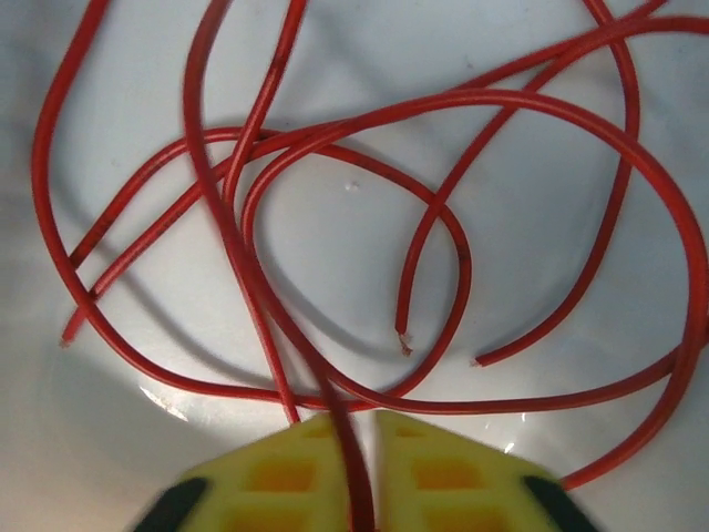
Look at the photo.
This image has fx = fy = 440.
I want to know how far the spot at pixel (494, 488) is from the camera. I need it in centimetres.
Its depth is about 6.0 cm.
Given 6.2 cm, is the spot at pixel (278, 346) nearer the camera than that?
no
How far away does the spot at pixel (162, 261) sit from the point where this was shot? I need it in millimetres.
Around 108 mm.
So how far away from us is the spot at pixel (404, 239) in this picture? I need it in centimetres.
It's roughly 11.2 cm from the lens.
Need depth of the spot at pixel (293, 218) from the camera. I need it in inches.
Close to 4.3 in.
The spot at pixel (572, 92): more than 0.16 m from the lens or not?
no
